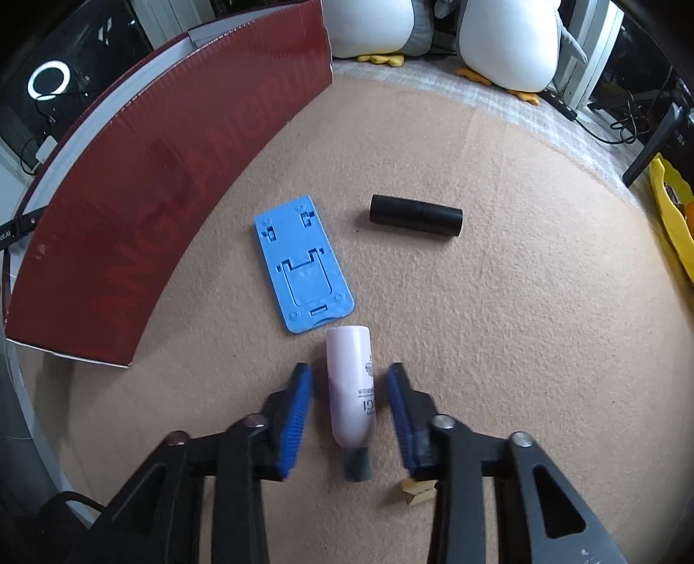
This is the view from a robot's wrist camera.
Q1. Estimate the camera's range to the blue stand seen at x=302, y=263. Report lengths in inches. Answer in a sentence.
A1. The distance between the lens and the blue stand seen at x=302, y=263 is 5.5 inches.

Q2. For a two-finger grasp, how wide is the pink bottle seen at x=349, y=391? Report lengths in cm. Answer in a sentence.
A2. The estimated width of the pink bottle seen at x=349, y=391 is 2.0 centimeters.

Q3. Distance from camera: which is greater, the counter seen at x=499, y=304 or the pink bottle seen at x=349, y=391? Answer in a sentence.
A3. Depth comparison of the counter seen at x=499, y=304 and the pink bottle seen at x=349, y=391: the farther is the counter.

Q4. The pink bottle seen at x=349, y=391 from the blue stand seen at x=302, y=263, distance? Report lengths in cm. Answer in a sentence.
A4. The blue stand seen at x=302, y=263 lies at a distance from the pink bottle seen at x=349, y=391 of about 7.1 centimeters.

